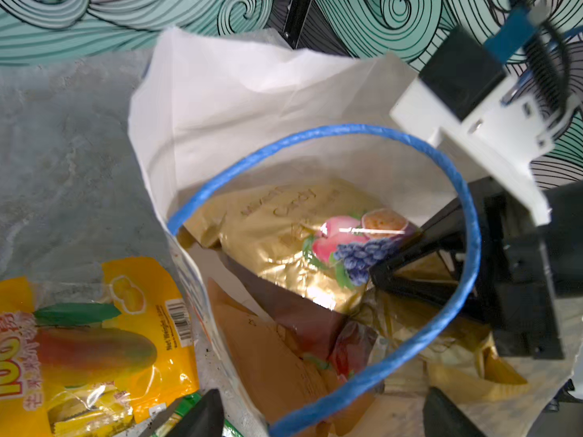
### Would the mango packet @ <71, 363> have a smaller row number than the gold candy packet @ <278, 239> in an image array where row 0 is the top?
no

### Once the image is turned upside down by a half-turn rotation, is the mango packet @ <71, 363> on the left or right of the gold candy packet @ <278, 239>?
right

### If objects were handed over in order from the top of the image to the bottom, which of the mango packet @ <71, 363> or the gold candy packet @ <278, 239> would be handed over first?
the gold candy packet

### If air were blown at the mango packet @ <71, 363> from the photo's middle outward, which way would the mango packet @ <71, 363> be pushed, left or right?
left

